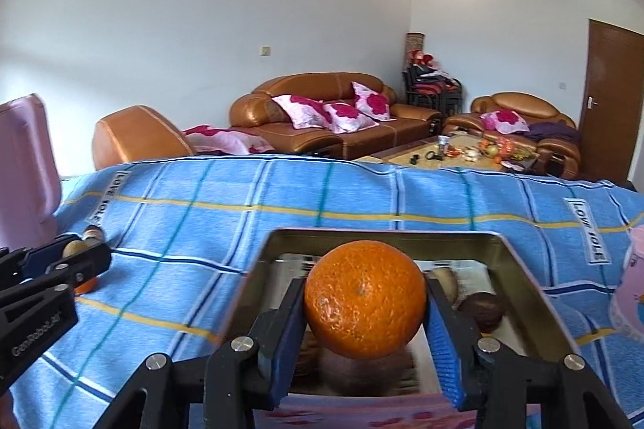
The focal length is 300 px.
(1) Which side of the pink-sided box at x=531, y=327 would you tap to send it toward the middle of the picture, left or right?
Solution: Right
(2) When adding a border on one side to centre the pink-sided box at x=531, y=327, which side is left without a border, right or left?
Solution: Left
